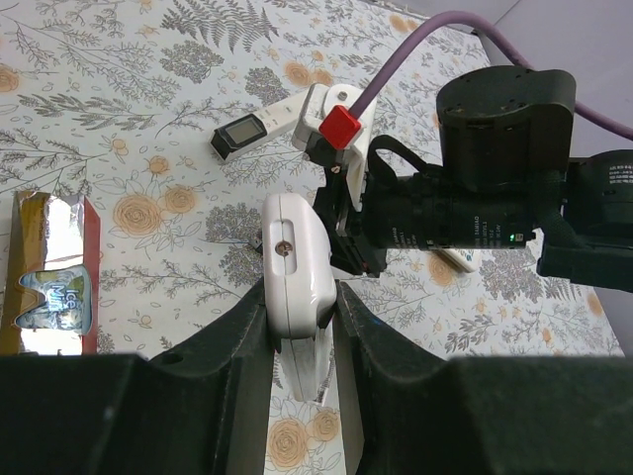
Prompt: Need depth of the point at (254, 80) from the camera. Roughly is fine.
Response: 0.46 m.

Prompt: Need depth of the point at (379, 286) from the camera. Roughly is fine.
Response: 0.44 m.

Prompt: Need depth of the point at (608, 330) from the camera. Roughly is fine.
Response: 0.66 m.

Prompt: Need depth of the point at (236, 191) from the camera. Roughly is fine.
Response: 0.40 m.

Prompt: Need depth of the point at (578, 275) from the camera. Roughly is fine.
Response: 0.23 m.

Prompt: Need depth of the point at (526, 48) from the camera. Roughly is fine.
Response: 0.79 m.

